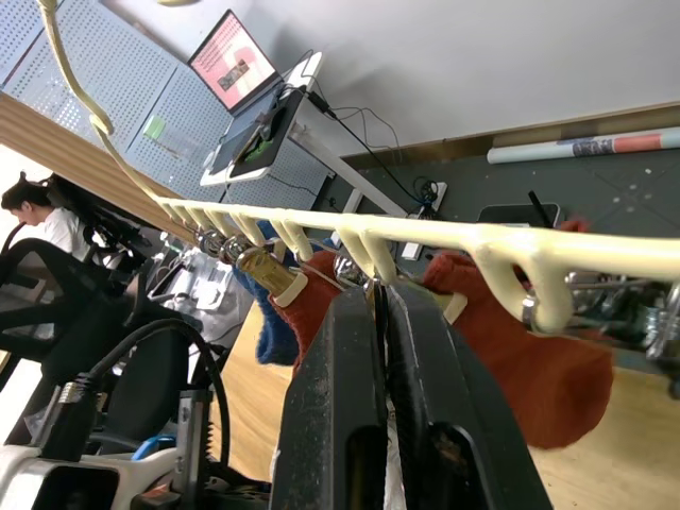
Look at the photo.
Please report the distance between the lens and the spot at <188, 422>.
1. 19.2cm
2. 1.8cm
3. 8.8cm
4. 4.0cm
1
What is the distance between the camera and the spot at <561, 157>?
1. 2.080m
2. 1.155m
2
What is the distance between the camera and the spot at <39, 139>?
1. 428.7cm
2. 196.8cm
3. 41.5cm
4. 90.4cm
3
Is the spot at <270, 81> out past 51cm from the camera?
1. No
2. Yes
2
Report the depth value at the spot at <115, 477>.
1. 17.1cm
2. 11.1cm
1
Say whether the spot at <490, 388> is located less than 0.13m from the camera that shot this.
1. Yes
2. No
1
